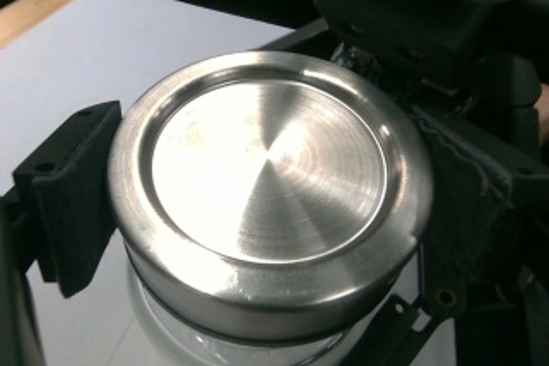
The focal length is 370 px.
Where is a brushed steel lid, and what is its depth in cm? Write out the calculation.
Location: (271, 171)
Edge pixels: (123, 235), (425, 153)
Span in the image = √((425 − 123)² + (235 − 153)²) = 313 px
Physical span ≈ 6.9 cm
Depth = focal length × physical span ÷ span in the image = 370 × 6.9 ÷ 313 = 8.2 cm
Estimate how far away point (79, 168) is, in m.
0.076
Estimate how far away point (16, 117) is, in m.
0.356
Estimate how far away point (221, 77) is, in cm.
10.0
